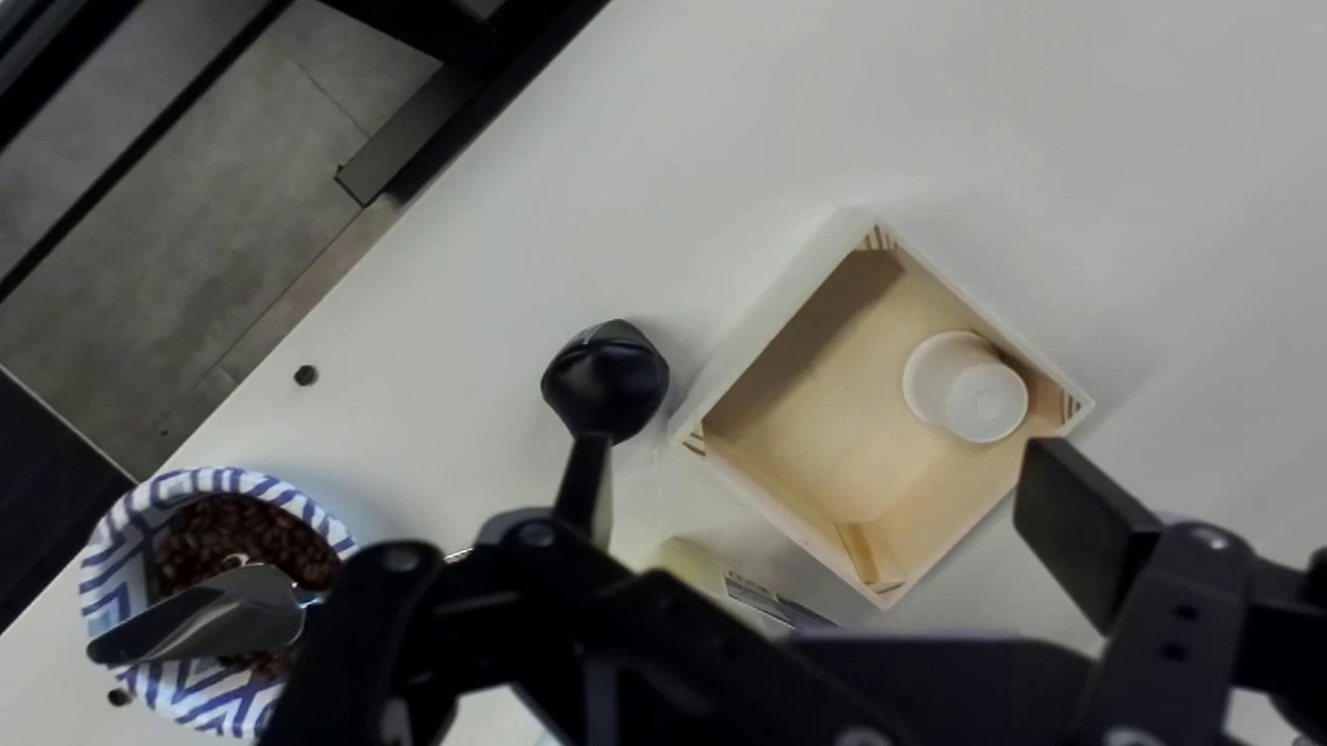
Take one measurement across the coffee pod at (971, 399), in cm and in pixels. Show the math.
Physical size ~ 6.3 cm
Edge pixels: (918, 346), (1008, 436)
Apparent size = sqrt((1008 - 918)**2 + (436 - 346)**2) = 127 px
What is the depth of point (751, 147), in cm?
36.3
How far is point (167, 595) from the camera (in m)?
0.408
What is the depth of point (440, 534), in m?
0.414
